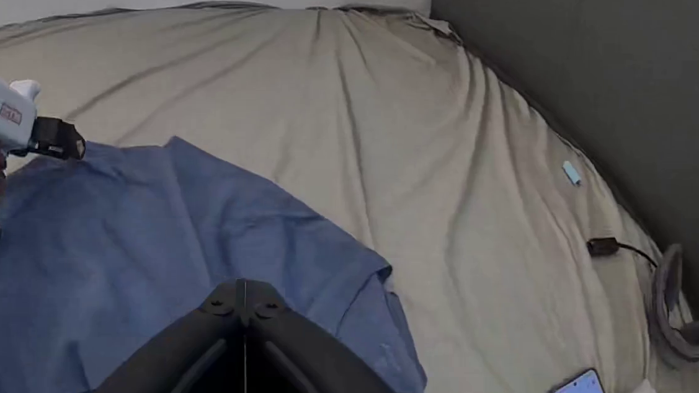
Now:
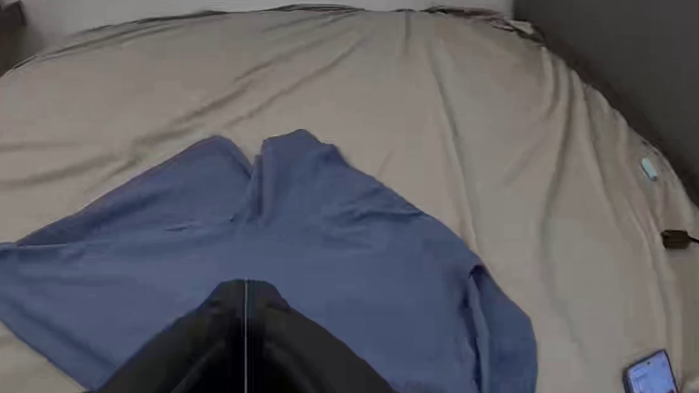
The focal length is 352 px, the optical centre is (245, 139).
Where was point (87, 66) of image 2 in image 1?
out of view
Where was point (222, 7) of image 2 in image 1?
[131, 4]
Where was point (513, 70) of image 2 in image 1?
[425, 69]
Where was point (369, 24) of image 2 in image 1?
[279, 22]
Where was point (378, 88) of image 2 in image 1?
[279, 90]
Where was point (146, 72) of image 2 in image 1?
[44, 75]
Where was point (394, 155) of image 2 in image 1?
[290, 163]
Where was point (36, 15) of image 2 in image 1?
out of view
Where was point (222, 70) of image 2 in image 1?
[120, 72]
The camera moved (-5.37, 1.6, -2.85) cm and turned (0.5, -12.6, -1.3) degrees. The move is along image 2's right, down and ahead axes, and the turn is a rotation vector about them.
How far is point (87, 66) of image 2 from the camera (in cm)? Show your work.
Match in image 1: out of view, so can't triangulate
Depth ≈ 105.2 cm
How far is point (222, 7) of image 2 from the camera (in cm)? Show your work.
Match in image 1: (131, 4)
Lens distortion: too large to triangulate
Depth ≈ 134.9 cm
